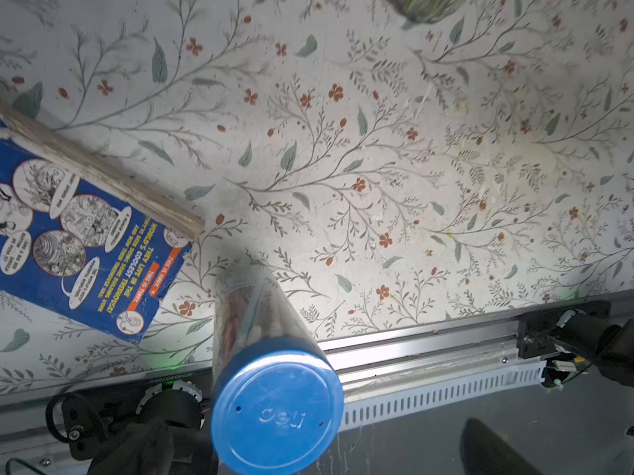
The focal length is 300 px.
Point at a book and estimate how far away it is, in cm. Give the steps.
Position in the image: (40, 221)
Edges: (14, 295), (75, 145)
Size in the image = sqrt((75 - 14)^2 + (295 - 145)^2) = 162 px
Actual size: about 12.9 cm
Depth = focal length * actual size / size in the image = 300 * 12.9 / 162 = 23.9 cm
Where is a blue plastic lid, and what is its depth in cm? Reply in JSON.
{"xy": [277, 414], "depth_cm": 13.9}
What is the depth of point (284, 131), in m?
0.315
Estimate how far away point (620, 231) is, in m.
0.503
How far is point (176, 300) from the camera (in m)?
0.315
